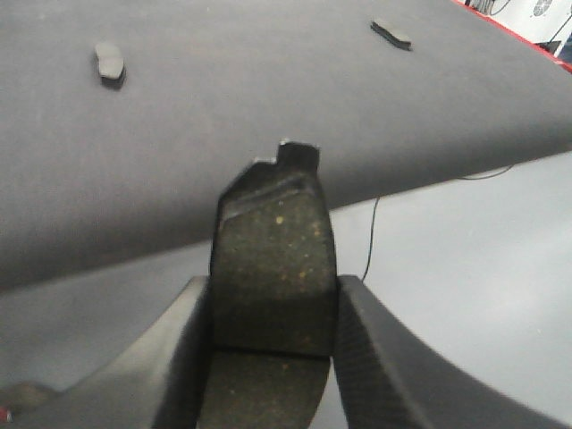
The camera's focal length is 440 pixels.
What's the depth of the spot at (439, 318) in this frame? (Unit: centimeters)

Approx. 127.1 cm

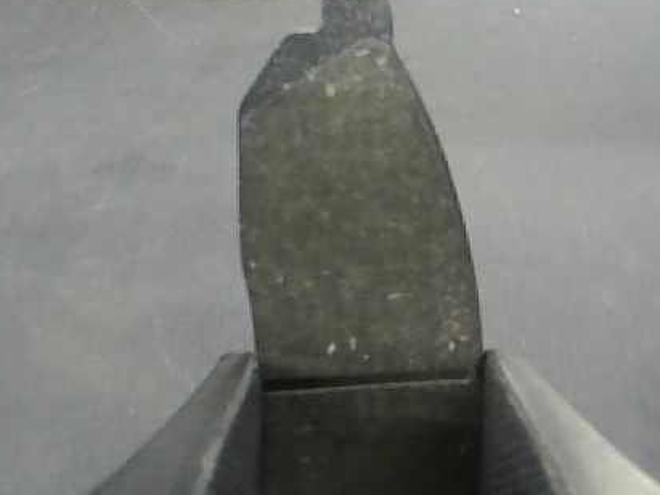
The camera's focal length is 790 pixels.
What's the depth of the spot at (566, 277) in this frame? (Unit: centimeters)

Approx. 50.2 cm

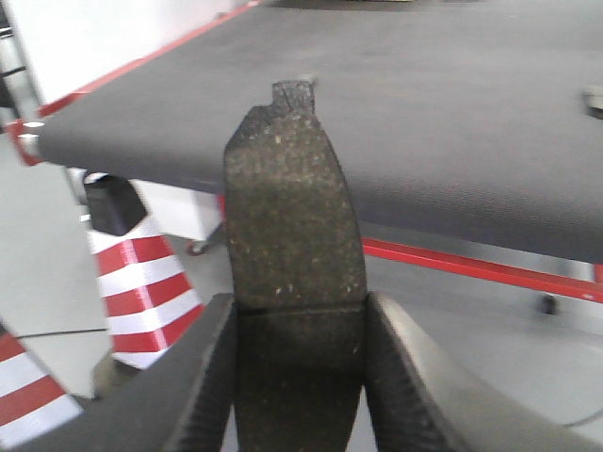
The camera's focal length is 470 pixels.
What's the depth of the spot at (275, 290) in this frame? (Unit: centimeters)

Approx. 11.8 cm

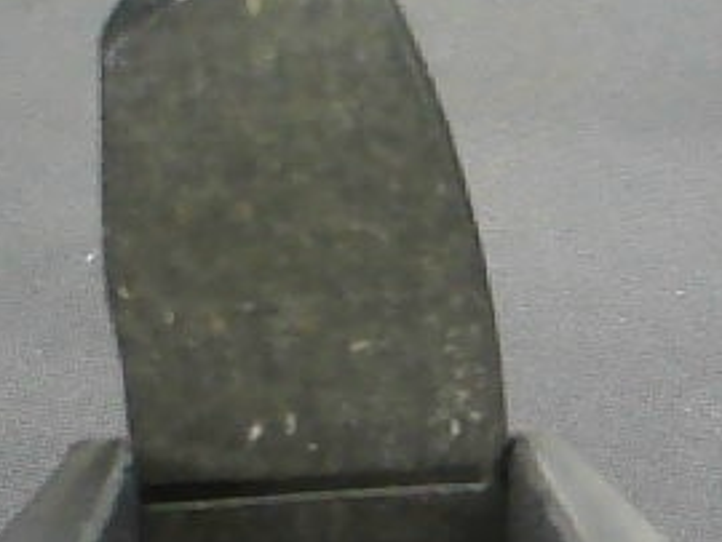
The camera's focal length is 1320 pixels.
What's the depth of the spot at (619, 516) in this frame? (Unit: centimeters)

Approx. 10.7 cm

